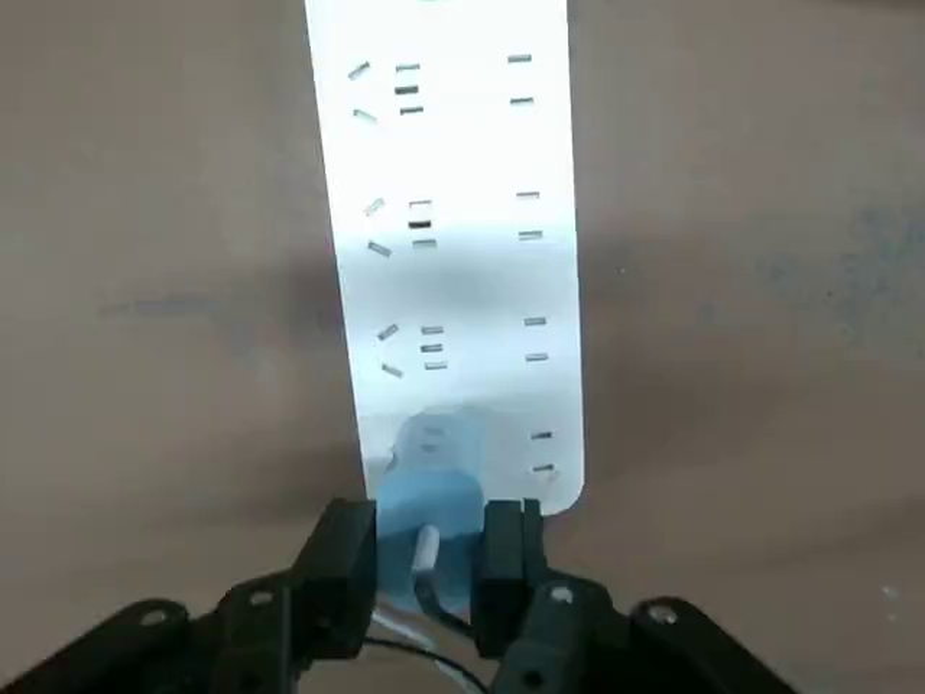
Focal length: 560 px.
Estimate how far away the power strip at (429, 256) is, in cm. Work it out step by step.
Real size: about 7.9 cm
Endpoints: (337, 260), (575, 250)
Apparent size = sqrt((575 - 337)^2 + (260 - 250)^2) = 238 px
Depth = focal length * real size / apparent size = 560 * 7.9 / 238 = 18.6 cm
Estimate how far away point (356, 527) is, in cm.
11.9
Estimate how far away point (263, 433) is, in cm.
22.0
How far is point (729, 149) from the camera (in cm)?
20.2
